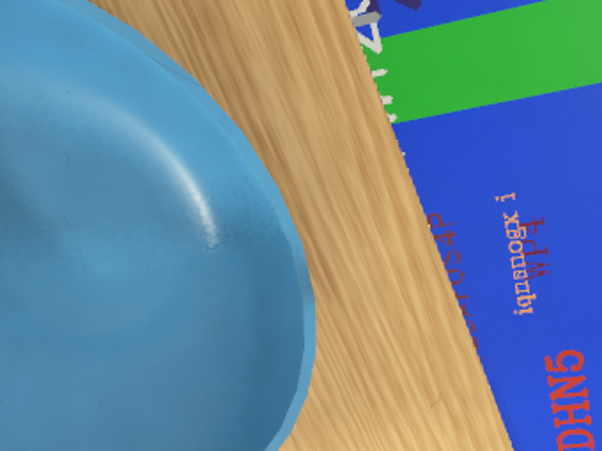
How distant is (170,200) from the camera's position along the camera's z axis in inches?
8.37

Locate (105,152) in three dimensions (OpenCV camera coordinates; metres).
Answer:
(-0.055, -0.020, 0.210)

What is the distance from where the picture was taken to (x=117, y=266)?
0.227 m

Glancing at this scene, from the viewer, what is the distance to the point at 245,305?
212 mm

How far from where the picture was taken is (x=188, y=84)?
0.514 ft

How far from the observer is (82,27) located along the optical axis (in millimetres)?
171

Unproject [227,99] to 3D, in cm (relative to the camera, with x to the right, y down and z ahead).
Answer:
(-2.0, -3.4, 20.0)

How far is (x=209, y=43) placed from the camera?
0.637 feet

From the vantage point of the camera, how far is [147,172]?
0.210 meters

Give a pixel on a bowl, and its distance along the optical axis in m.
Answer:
[18, 241], 0.229 m

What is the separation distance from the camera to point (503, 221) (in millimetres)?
202
